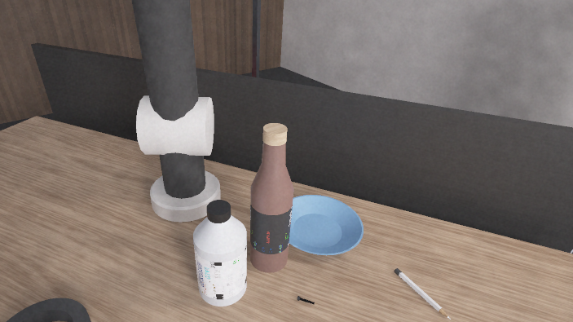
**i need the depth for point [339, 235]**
59.2 cm

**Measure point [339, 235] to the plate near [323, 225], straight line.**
3.4 cm

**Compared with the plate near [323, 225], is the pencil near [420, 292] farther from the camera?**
no

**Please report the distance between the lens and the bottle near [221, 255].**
41.1 cm

